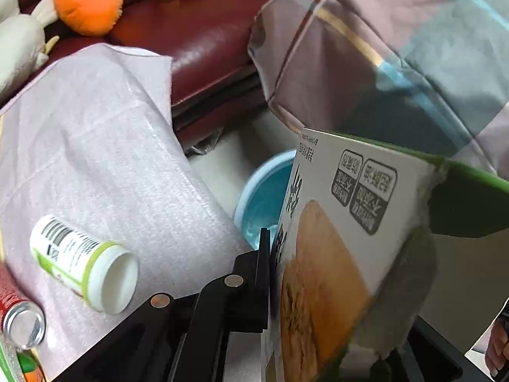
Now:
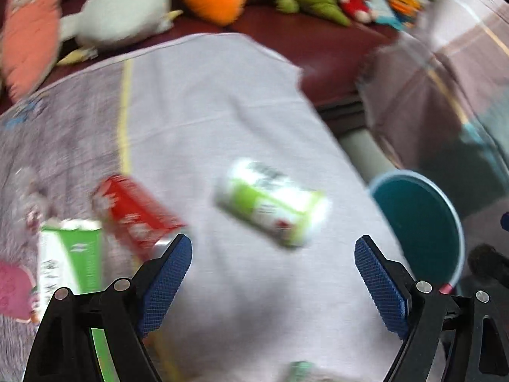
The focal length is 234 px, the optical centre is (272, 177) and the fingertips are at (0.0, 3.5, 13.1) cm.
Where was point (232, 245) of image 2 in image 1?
[70, 309]
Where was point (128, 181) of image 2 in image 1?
out of view
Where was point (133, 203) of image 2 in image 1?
out of view
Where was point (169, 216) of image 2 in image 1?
[8, 294]
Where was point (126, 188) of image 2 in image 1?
out of view
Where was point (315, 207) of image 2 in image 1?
[91, 272]
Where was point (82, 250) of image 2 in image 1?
out of view
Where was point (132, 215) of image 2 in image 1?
out of view
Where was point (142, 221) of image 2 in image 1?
out of view
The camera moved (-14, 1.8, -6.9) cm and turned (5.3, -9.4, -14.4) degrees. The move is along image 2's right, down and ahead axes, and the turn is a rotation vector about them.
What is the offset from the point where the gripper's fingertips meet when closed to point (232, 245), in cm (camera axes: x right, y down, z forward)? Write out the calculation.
Same point in image 1: (70, 309)
Lens distortion: too large to triangulate
Estimated depth: about 20.6 cm
Right of the camera: about -3.7 cm
Down from the camera: about 6.3 cm
From the fingertips = (right, down, depth) - fingertips = (-3.7, 6.3, 20.6) - (0.0, 3.5, 13.1) = (-3.7, 2.8, 7.5) cm
Would the fingertips close on that exact spot? no
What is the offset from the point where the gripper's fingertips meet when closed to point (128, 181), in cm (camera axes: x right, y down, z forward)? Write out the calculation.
Same point in image 1: out of view, so can't triangulate
Estimated depth: about 17.7 cm
Right of the camera: about -12.6 cm
Down from the camera: about 0.4 cm
From the fingertips = (right, down, depth) - fingertips = (-12.6, 0.4, 17.7) - (0.0, 3.5, 13.1) = (-12.6, -3.1, 4.6) cm
Would the fingertips close on that exact spot? no
